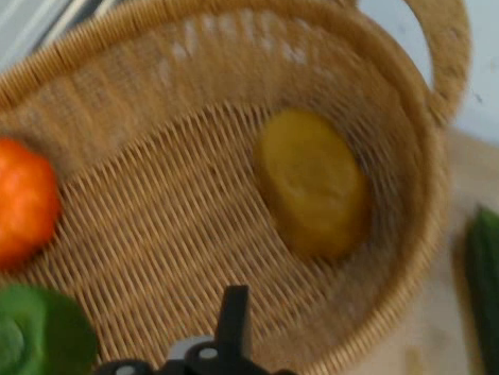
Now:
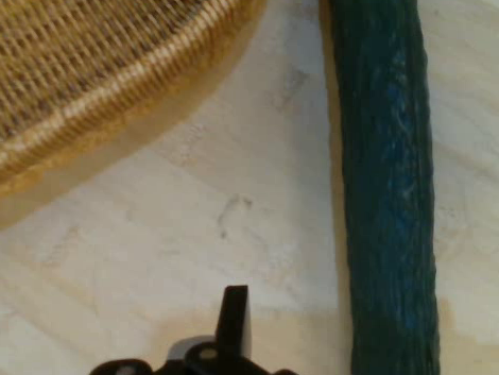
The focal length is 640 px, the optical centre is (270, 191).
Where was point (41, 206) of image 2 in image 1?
out of view
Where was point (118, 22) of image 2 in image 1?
[278, 287]
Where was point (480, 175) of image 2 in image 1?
out of view
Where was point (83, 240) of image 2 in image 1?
out of view
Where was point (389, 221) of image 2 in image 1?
out of view
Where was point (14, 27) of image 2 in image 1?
[190, 290]
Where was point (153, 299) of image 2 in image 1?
out of view
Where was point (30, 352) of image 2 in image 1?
out of view
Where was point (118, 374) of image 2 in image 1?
on the gripper
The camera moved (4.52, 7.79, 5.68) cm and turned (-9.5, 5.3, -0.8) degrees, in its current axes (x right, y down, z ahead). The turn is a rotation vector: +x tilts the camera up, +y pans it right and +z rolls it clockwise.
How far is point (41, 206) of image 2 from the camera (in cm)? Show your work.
Match in image 1: out of view, so can't triangulate
Depth by eye ≈ 31.2 cm
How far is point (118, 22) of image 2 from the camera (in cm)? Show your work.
Match in image 1: (278, 287)
Lens distortion: small
With the camera's turn undone = (278, 287) rotated by (9.5, -5.3, 0.8) degrees = (218, 180)
Disparity in y = 180 - 22 = 158 px
Pixels from centre = 180 - 191 = -11 px
Depth = (focal length * move down - pixels from centre * move ahead) / disparity = (640 * 7.79 - (-11) * 5.68) / 158 = (4985.6 - (-62.48)) / 158 = 5048.08 / 158 = 31.9 cm
